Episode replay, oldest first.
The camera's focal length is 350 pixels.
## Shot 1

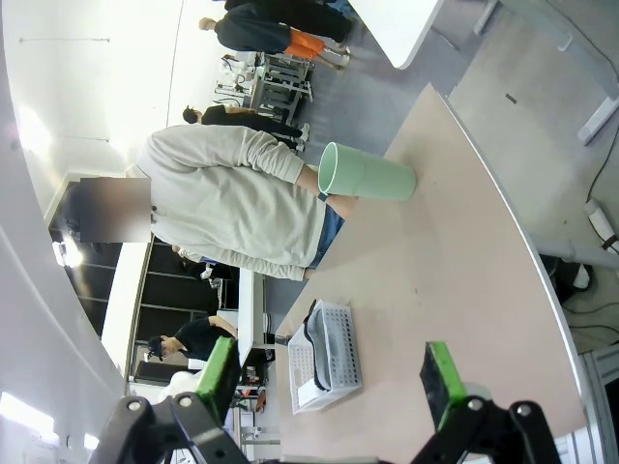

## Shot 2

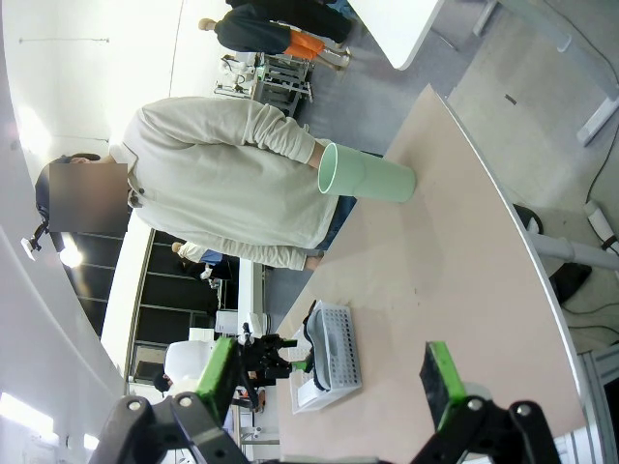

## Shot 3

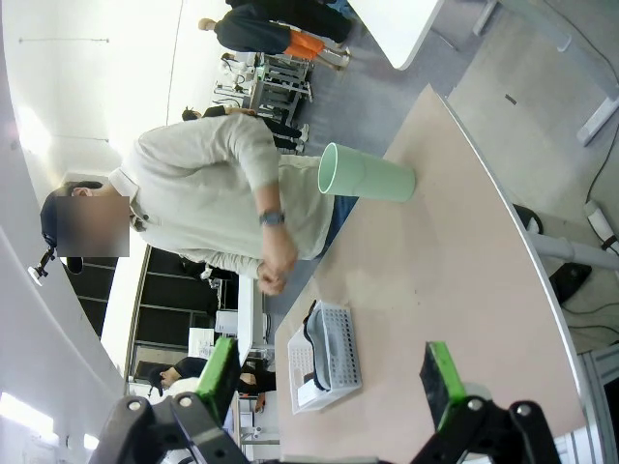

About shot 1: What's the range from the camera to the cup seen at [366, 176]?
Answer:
About 0.56 m from the camera.
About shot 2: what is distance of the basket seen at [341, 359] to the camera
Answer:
Depth: 0.70 m.
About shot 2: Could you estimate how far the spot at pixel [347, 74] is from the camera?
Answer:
3.57 m, roughly.
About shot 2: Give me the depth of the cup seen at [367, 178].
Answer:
The cup seen at [367, 178] sits about 0.56 m away.
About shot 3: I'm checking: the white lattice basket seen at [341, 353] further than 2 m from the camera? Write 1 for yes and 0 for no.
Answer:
0
